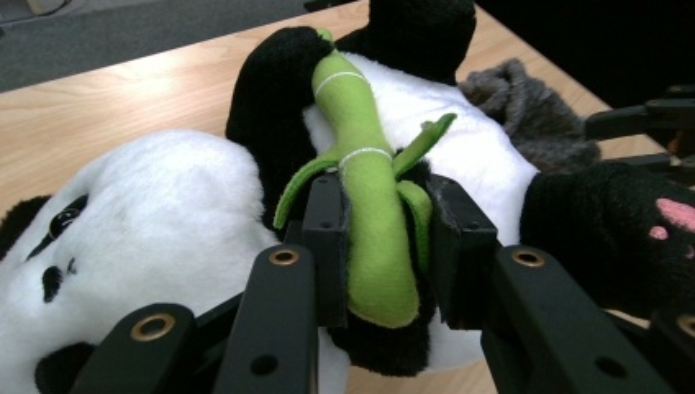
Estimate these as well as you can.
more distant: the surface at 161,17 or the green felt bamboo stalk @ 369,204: The surface at 161,17.
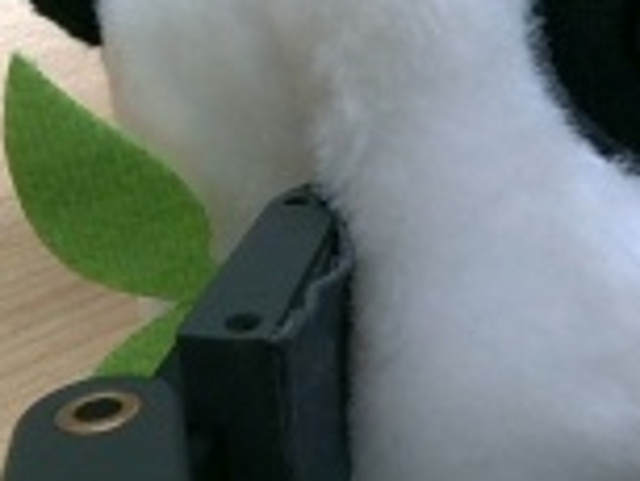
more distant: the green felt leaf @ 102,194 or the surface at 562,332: The green felt leaf @ 102,194.
